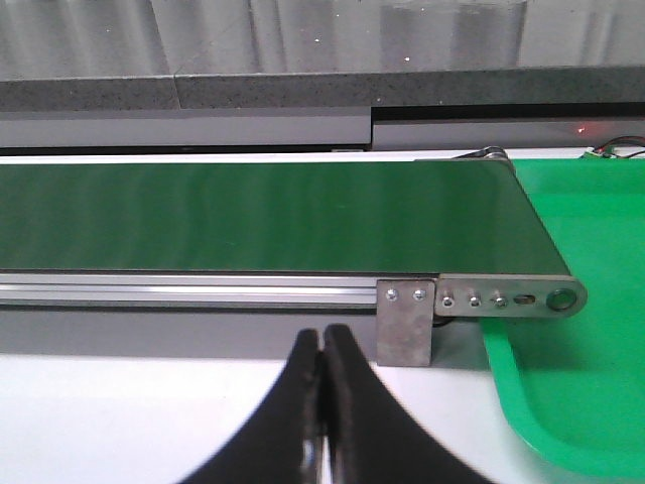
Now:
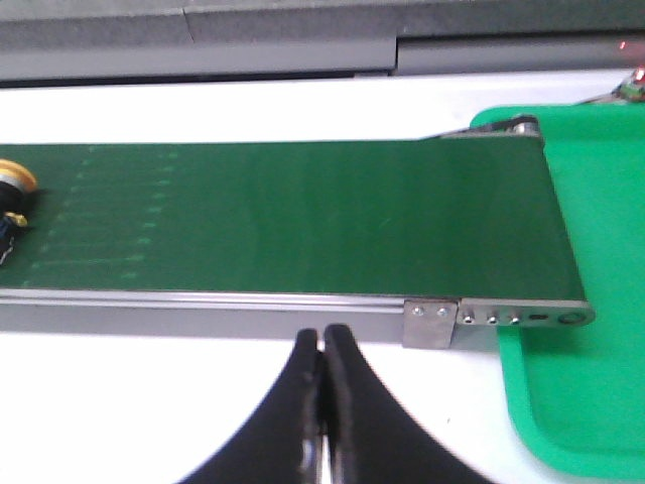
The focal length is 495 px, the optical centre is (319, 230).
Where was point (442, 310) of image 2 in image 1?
[419, 292]
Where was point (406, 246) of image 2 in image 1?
[378, 235]
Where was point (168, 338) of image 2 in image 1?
[106, 354]
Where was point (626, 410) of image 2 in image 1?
[641, 422]
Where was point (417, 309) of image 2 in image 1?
[391, 291]
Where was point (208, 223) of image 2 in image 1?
[168, 219]
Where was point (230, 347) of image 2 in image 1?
[177, 363]
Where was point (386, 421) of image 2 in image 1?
on the gripper
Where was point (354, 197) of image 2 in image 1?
[325, 200]
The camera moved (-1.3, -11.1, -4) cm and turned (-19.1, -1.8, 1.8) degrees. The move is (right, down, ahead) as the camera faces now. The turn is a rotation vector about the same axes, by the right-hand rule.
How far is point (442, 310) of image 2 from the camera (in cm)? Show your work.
Same point in image 1: (419, 292)
Lens distortion: small
Corrected for the turn = (419, 292) rotated by (19.1, 1.8, -1.8) degrees = (436, 121)
Disparity in y = 121 - 310 = -189 px
Pixels from centre = 121 - 230 = -109 px
Depth = (focal length * move down - pixels from centre * move ahead) / disparity = (495 * (-11.1) - (-109) * (-4)) / (-189) = (-5494.5 - 436) / (-189) = -5930.5 / (-189) = 31.4 cm
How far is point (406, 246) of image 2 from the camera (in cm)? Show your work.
Same point in image 1: (378, 235)
Lens distortion: small
Corrected for the turn = (378, 235) rotated by (19.1, 1.8, -1.8) degrees = (395, 62)
Disparity in y = 62 - 246 = -184 px
Pixels from centre = 62 - 230 = -168 px
Depth = (focal length * move down - pixels from centre * move ahead) / disparity = (495 * (-11.1) - (-168) * (-4)) / (-184) = (-5494.5 - 672) / (-184) = -6166.5 / (-184) = 33.5 cm
